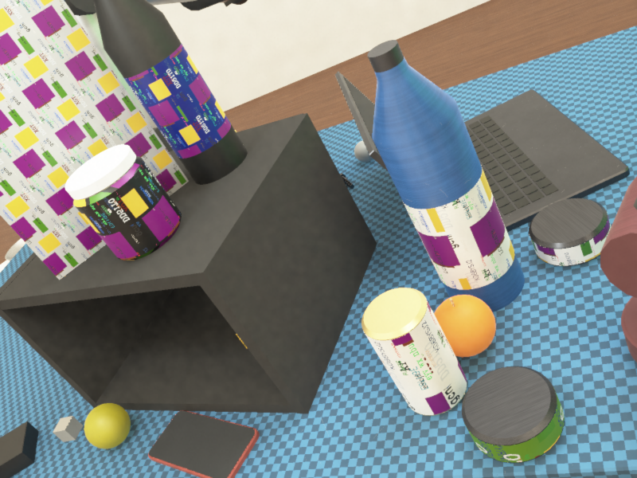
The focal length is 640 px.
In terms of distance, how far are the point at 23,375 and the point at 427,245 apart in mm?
778

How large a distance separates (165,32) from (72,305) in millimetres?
413

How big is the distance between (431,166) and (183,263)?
262 mm

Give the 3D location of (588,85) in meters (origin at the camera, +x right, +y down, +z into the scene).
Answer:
(0.413, -0.235, 0.983)

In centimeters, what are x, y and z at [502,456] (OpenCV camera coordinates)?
(16.0, 18.9, 55.7)

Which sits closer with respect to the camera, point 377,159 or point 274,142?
point 377,159

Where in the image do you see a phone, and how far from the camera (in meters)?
[204, 445], 0.746 meters

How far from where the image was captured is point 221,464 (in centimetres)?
70.9

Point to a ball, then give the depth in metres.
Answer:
[107, 425], 0.800 metres

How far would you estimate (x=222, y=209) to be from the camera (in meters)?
0.697

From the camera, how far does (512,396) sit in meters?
0.572

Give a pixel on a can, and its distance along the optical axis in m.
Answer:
(415, 350), 0.586 m

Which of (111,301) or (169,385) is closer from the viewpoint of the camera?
(169,385)

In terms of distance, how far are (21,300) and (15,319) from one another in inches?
2.48

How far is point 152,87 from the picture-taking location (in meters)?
0.703

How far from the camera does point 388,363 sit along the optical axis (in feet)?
1.989

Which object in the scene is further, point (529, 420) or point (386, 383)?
point (386, 383)

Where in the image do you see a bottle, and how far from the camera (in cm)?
(442,182), 61.8 cm

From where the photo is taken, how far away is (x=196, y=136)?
29.02 inches

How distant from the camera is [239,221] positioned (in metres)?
0.663

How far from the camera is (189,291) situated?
1025mm
